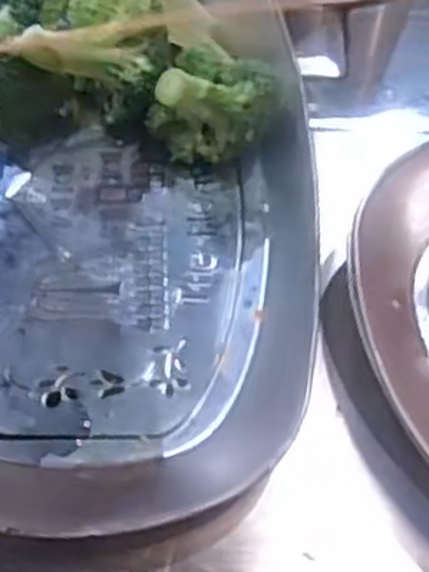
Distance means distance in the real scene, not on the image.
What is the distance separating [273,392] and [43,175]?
0.122 meters

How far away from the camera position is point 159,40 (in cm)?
33.9

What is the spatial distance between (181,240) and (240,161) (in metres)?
0.039

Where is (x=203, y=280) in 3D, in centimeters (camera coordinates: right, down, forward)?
(-0.4, -0.2, 33.7)

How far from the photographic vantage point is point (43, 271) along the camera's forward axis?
337 millimetres

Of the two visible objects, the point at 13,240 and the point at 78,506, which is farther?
the point at 13,240

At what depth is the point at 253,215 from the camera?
0.345 metres

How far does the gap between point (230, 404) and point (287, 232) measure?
0.068 m

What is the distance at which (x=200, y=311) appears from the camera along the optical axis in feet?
1.090

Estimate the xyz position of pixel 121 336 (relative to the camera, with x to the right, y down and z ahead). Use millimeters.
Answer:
(-33, 18, 327)

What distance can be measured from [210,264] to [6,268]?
7.5 cm

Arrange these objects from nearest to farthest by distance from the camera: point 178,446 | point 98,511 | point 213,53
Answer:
point 98,511 → point 178,446 → point 213,53

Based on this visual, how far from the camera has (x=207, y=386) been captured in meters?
0.320

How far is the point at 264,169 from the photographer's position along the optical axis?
0.351 meters

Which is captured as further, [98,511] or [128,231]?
[128,231]

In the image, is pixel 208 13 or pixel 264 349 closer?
pixel 264 349

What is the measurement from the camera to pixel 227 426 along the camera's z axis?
0.313 metres

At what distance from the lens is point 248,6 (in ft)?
1.226

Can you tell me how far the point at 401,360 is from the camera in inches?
12.64

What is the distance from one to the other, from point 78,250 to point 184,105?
0.067 metres

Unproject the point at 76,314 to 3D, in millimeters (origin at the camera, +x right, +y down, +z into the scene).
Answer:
(-50, 10, 331)

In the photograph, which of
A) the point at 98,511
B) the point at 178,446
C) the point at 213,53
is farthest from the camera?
the point at 213,53

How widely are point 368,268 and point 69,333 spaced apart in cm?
10.8
